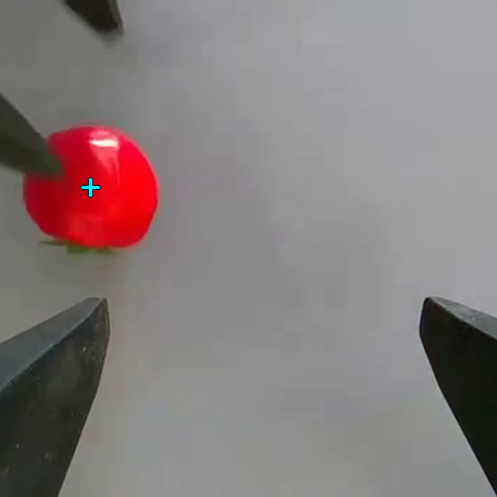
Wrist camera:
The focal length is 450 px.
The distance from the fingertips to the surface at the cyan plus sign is 134 millimeters.
